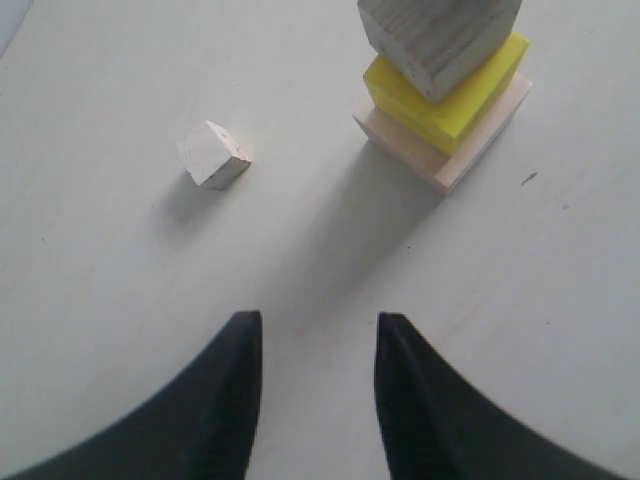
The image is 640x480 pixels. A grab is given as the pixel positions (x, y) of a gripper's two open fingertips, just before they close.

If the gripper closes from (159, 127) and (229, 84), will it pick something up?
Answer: No

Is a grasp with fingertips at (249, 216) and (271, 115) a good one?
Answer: No

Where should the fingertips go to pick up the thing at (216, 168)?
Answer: [[182, 176], [255, 135]]

